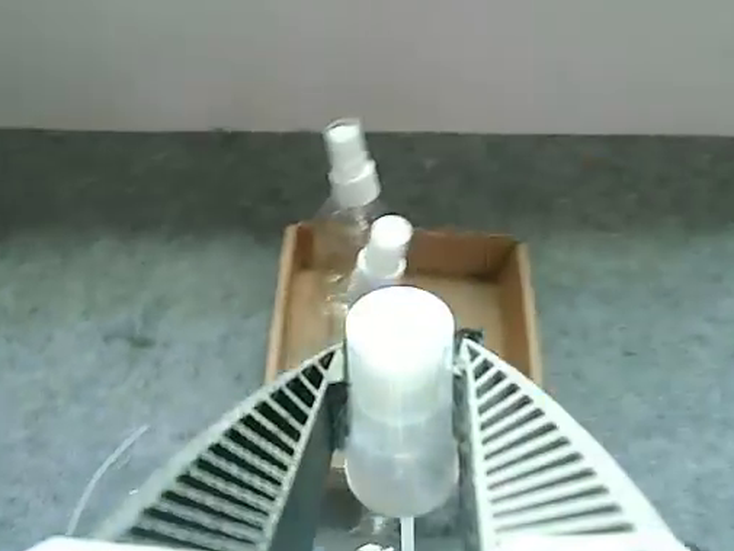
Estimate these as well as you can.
### How far do you reckon the surface at (660, 377) is from the surface at (410, 202)? Use a full sentence.
Between the surface at (660, 377) and the surface at (410, 202), the distance is 207 mm.

### How far is the surface at (708, 21) from me, looking through this camera? Use a full sentence.
The distance between the lens and the surface at (708, 21) is 460 mm.

### From where this photo was taken, how far away is the surface at (679, 230)? Use a full sentence.
The surface at (679, 230) has a depth from the camera of 493 mm.

### depth of the surface at (215, 468)
Use a full sentence.
From the look of it, the surface at (215, 468) is 97 mm from the camera.

### Distance of the surface at (458, 297) from the lens? Use a full sentence.
From the viewpoint of this photo, the surface at (458, 297) is 443 mm away.

### Measure the surface at (708, 21) to the surface at (215, 468), straight line. Use a full sentence.
The 3D distance between the surface at (708, 21) and the surface at (215, 468) comes to 493 mm.

### What's the camera's distance to the surface at (660, 377)? Use a full sentence.
From the lens, the surface at (660, 377) is about 424 mm away.

### Tell me how far into the scene the surface at (231, 69) sits, measured from the camera. Use a full sentence.
The z-distance from the camera to the surface at (231, 69) is 467 mm.

